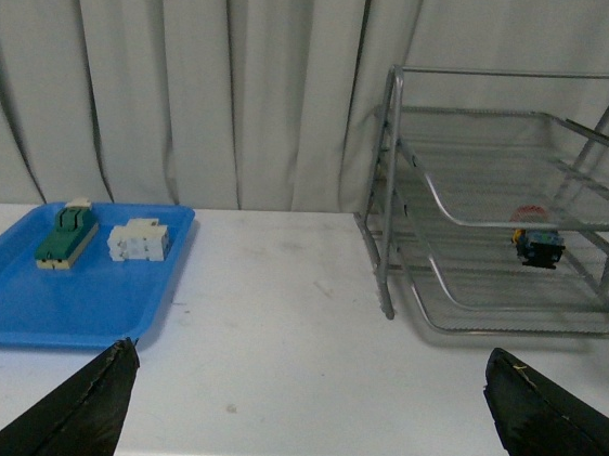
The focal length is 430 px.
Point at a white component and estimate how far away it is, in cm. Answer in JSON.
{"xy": [139, 242], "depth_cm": 58.9}
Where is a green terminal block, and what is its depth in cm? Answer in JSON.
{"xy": [65, 239], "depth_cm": 59.9}
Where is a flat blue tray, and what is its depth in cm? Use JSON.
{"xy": [26, 301], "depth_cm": 53.1}
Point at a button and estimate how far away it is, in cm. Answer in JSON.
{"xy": [538, 248], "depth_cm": 52.2}
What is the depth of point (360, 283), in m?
0.58
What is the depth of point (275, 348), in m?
0.47
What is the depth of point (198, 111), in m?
0.65
